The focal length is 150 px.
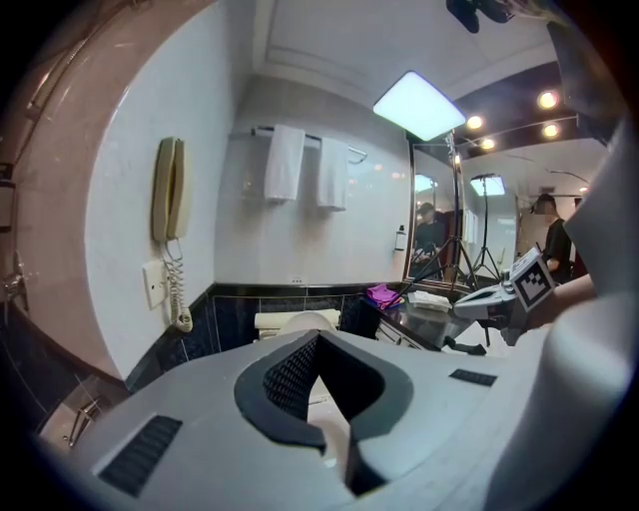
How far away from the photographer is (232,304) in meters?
0.666

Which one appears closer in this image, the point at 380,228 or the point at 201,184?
the point at 201,184

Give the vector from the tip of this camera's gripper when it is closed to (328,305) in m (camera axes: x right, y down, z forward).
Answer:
(0.062, 0.246, 0.721)

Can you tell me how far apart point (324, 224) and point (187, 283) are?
25.08 inches

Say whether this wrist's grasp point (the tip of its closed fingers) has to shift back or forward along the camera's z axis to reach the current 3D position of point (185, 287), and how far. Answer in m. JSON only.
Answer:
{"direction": "forward", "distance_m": 0.260}

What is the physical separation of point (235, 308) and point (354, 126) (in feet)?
4.078

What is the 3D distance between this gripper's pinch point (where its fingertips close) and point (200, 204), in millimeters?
572

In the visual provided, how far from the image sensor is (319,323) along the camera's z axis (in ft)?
1.997

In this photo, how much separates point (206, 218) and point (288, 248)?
1.243 ft

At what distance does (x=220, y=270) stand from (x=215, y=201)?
1.043 feet

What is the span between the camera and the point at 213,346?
0.565 metres

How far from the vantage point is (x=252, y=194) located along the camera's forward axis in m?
0.637

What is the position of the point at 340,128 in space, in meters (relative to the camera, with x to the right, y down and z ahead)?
(0.142, -0.733, 0.728)

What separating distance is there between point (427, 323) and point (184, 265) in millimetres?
992

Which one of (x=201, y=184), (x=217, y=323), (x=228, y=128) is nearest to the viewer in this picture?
(x=201, y=184)

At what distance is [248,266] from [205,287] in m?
0.211

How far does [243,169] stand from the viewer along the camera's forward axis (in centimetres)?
60.8

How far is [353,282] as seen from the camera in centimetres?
86.7

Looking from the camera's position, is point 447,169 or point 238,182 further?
point 447,169

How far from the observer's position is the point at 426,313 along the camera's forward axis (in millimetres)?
682

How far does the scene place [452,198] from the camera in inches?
33.78

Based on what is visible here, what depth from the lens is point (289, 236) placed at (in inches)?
28.13

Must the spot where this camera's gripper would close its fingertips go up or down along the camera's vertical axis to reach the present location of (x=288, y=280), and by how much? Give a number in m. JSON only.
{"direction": "down", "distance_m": 0.085}

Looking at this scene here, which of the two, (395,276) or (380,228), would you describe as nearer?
(380,228)

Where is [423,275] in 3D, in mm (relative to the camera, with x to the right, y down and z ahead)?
(550, 116, 678)

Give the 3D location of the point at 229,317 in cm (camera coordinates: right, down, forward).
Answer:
(-44.2, 32.6, 66.7)

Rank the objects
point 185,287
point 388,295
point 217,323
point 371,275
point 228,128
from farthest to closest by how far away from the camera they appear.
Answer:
point 371,275 → point 388,295 → point 217,323 → point 228,128 → point 185,287
